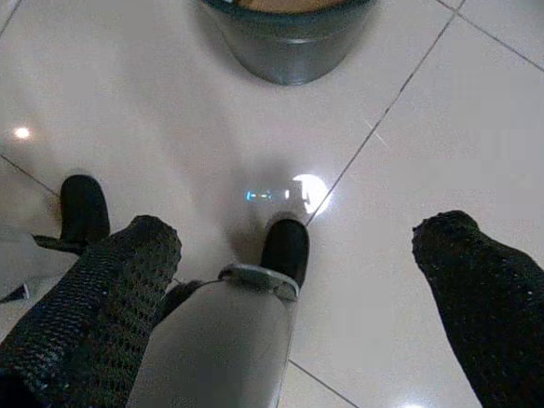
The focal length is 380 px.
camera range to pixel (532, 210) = 55.4cm.
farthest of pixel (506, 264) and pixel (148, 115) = Pixel (148, 115).
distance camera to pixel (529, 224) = 55.5cm.
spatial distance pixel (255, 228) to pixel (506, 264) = 51.8cm.
